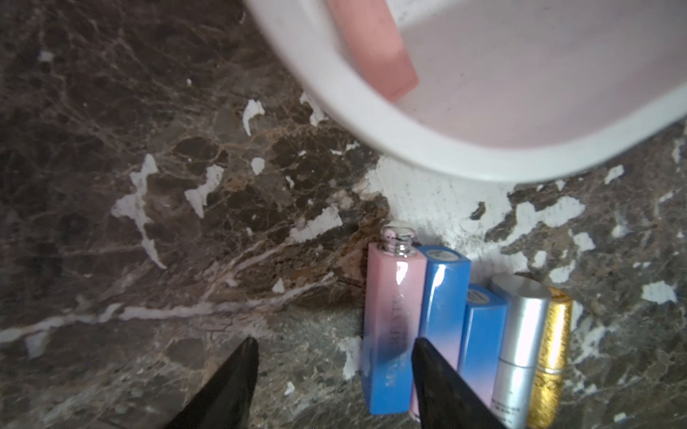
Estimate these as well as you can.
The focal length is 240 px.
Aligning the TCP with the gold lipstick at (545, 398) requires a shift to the right.
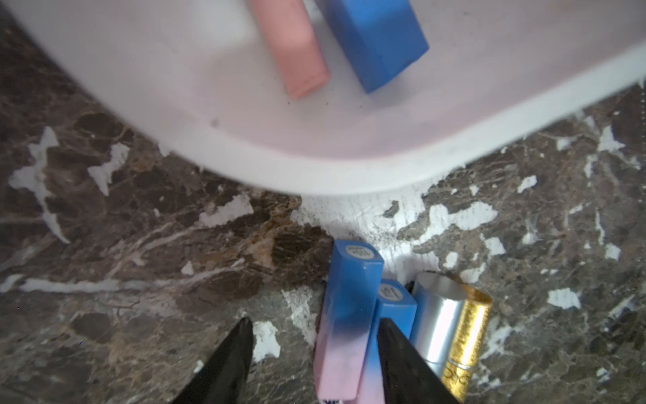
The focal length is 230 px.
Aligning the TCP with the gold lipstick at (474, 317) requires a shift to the right.
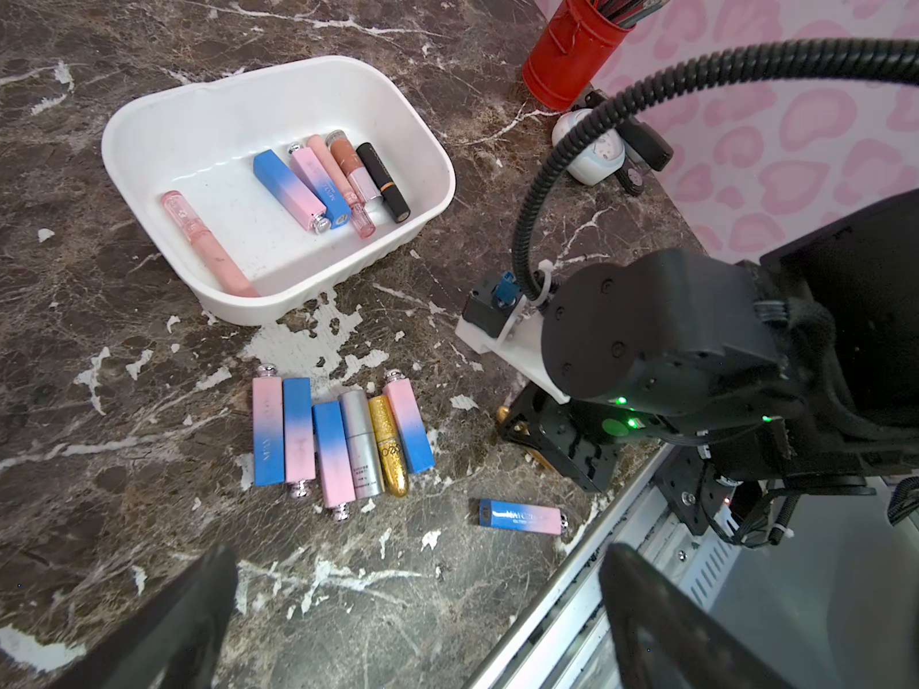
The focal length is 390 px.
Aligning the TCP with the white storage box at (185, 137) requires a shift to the left.
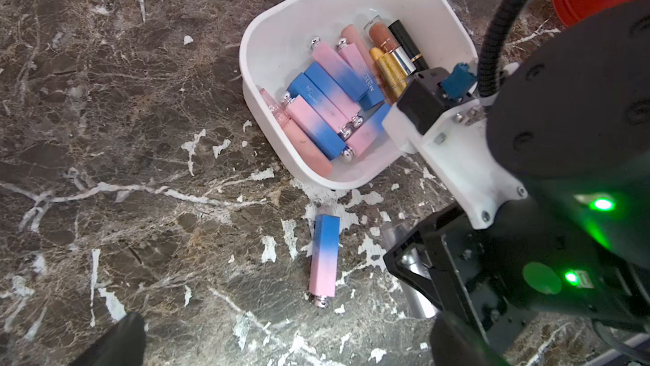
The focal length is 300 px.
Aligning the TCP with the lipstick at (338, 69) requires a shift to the right.
